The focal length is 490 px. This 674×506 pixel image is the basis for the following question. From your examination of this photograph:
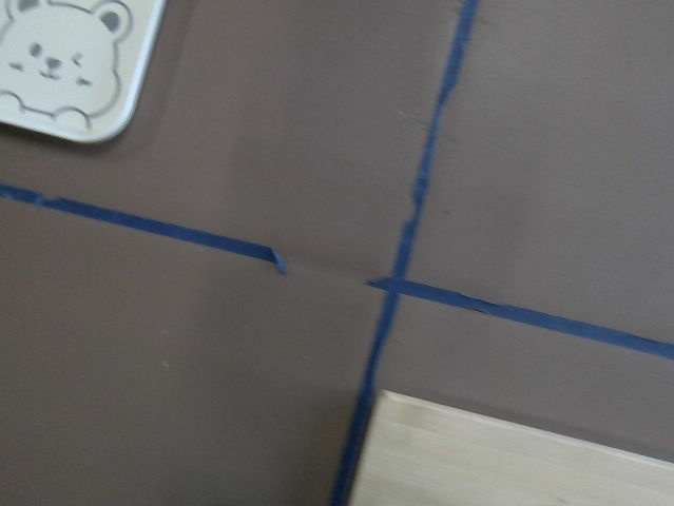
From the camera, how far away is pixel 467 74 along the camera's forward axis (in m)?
0.327

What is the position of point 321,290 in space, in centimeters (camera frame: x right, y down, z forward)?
(-1.1, 2.6, 33.2)

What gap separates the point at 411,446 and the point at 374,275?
11.3 centimetres

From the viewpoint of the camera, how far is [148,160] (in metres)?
0.353

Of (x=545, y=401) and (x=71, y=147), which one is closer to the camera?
(x=545, y=401)

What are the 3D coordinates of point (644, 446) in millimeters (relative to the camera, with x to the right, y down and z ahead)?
(192, 120, 301)

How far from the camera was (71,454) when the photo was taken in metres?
0.352

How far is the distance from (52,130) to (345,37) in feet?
0.737

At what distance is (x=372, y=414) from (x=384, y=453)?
0.025 m

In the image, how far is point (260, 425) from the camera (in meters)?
0.334

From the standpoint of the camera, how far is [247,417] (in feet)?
1.101

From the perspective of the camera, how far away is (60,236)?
359 millimetres

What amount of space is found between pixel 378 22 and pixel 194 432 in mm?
313

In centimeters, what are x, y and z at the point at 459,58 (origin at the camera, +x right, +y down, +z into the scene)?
(8.3, -13.2, 32.8)

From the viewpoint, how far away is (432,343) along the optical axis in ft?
1.058

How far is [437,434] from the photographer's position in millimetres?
312

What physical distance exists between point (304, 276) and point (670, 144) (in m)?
0.252

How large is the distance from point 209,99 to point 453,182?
182 millimetres

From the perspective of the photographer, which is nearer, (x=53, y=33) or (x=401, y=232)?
(x=401, y=232)

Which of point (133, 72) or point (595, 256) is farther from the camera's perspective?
point (133, 72)

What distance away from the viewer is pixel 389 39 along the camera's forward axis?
13.14 inches
